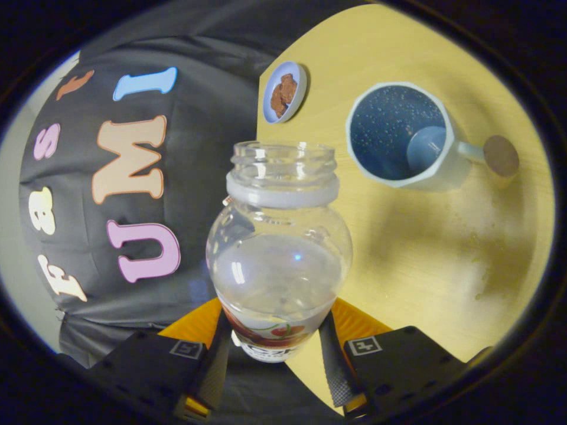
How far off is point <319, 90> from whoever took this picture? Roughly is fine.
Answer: Point <319, 90> sits about 30 centimetres away.
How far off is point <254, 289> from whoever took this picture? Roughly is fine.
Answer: Point <254, 289> sits about 7 centimetres away.
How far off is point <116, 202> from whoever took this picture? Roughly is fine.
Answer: Point <116, 202> sits about 52 centimetres away.
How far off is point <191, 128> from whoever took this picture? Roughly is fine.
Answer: Point <191, 128> sits about 59 centimetres away.
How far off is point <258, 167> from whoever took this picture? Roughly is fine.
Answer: Point <258, 167> sits about 7 centimetres away.
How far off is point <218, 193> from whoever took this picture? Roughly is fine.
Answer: Point <218, 193> sits about 69 centimetres away.
